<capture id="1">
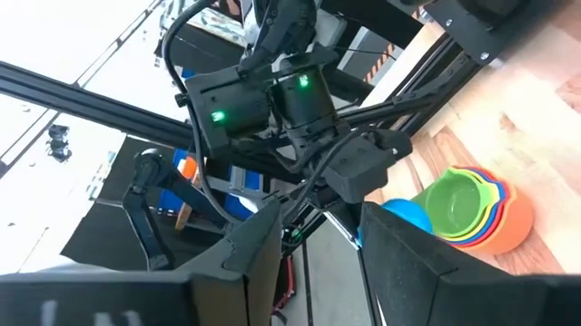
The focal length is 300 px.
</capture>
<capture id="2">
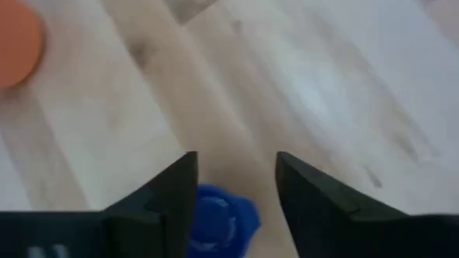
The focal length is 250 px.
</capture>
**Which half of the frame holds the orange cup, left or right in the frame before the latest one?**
Right.

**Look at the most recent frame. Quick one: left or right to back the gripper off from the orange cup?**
Right.

